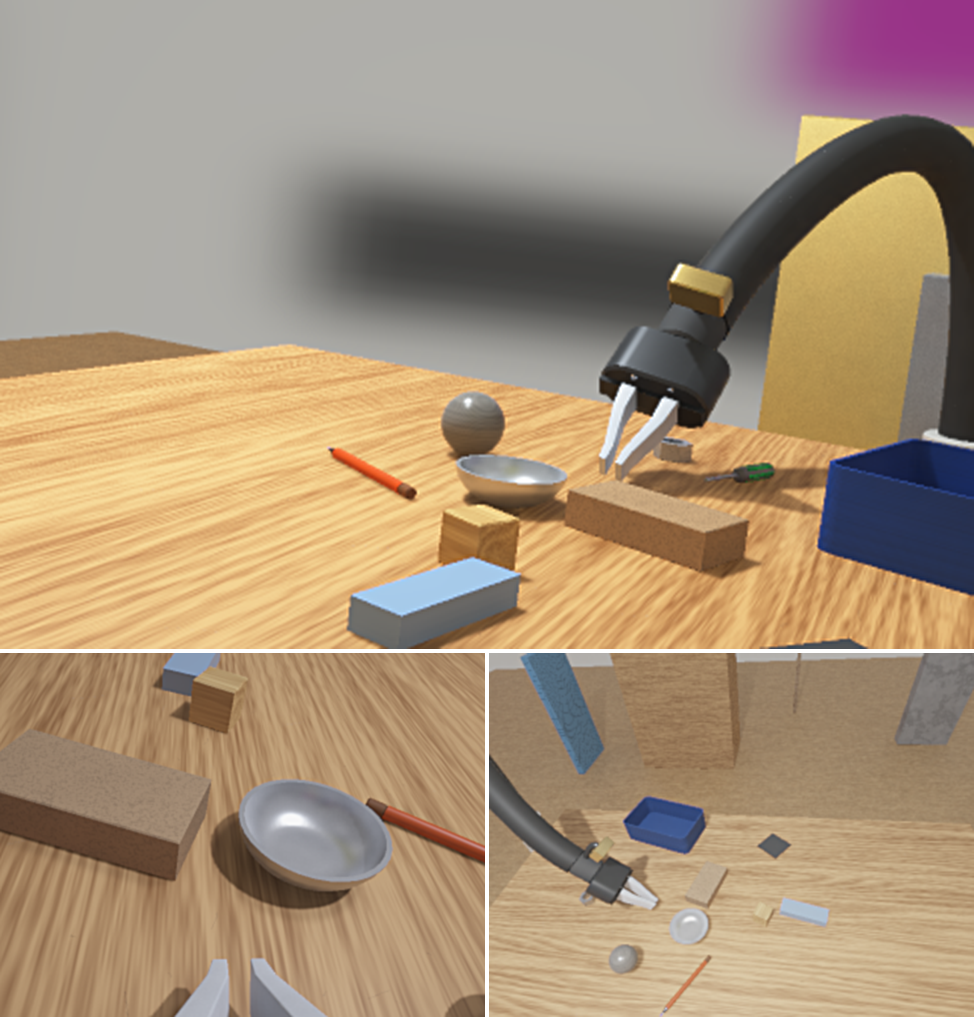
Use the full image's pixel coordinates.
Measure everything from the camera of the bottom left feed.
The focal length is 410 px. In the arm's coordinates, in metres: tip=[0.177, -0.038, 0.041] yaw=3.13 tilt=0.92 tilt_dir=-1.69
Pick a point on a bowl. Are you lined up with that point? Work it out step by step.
Bowl: pixel (313, 835)
Where the gripper would land if it went straight down: (230, 1008)
Gap right in the picture ≈ 0.055 m
Gap up in the picture ≈ 0.114 m
Picture right, in the arm's axes = (cos(yaw), sin(yaw)) = (cos(3.13), sin(3.13)) = (-1.000, 0.012)
Picture up, in the arm's axes = (-sin(yaw), cos(yaw)) = (-0.012, -1.000)
Move = gap right · picture right + gap up · picture up = 0.055 · (-1.000, 0.012) + 0.114 · (-0.012, -1.000) = (-0.056, -0.113) m
Goal = tip + move = (0.177, -0.038) + (-0.056, -0.113) = (0.121, -0.151) m
Length of the move = √((-0.056)² + (-0.113)²) = 0.126 m
Lined up (within 0.02 m)? 0.126 ≥ 0.02, so no
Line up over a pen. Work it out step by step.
Pen: pixel (463, 844)
Where the gripper would land if it went straight down: (230, 1008)
Gap right in the picture ≈ 0.154 m
Gap up in the picture ≈ 0.117 m
Picture right, in the arm's axes = (cos(yaw), sin(yaw)) = (cos(3.13), sin(3.13)) = (-1.000, 0.012)
Picture up, in the arm's axes = (-sin(yaw), cos(yaw)) = (-0.012, -1.000)
Move = gap right · picture right + gap up · picture up = 0.154 · (-1.000, 0.012) + 0.117 · (-0.012, -1.000) = (-0.155, -0.115) m
Goal = tip + move = (0.177, -0.038) + (-0.155, -0.115) = (0.022, -0.153) m
Length of the move = √((-0.155)² + (-0.115)²) = 0.193 m
Lined up before the move (within 0.02 m)? 0.193 ≥ 0.02, so no
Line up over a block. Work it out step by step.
Block: pixel (217, 699)
Where the gripper would land if it went straight down: (230, 1008)
Gap right in the picture ≈ -0.007 m
Gap up in the picture ≈ 0.237 m
Picture right, in the arm's axes = (cos(yaw), sin(yaw)) = (cos(3.13), sin(3.13)) = (-1.000, 0.012)
Picture up, in the arm's axes = (-sin(yaw), cos(yaw)) = (-0.012, -1.000)
Move = gap right · picture right + gap up · picture up = -0.007 · (-1.000, 0.012) + 0.237 · (-0.012, -1.000) = (0.004, -0.237) m
Goal = tip + move = (0.177, -0.038) + (0.004, -0.237) = (0.181, -0.275) m
Length of the move = √(0.004² + (-0.237)²) = 0.237 m
Lined up before the move (within 0.02 m)? 0.237 ≥ 0.02, so no
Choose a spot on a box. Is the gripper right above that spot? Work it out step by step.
Box: pixel (91, 801)
Where the gripper would land if it went straight down: (230, 1008)
Gap right in the picture ≈ -0.072 m
Gap up in the picture ≈ 0.092 m
Picture right, in the arm's axes = (cos(yaw), sin(yaw)) = (cos(3.13), sin(3.13)) = (-1.000, 0.012)
Picture up, in the arm's axes = (-sin(yaw), cos(yaw)) = (-0.012, -1.000)
Move = gap right · picture right + gap up · picture up = -0.072 · (-1.000, 0.012) + 0.092 · (-0.012, -1.000) = (0.071, -0.093) m
Goal = tip + move = (0.177, -0.038) + (0.071, -0.093) = (0.248, -0.131) m
Length of the move = √(0.071² + (-0.093)²) = 0.117 m
Lined up (within 0.02 m)? 0.117 ≥ 0.02, so no
